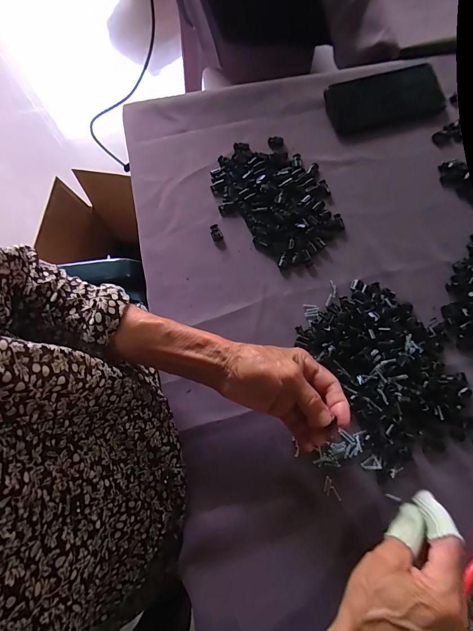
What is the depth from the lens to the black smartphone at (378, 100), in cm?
46.5
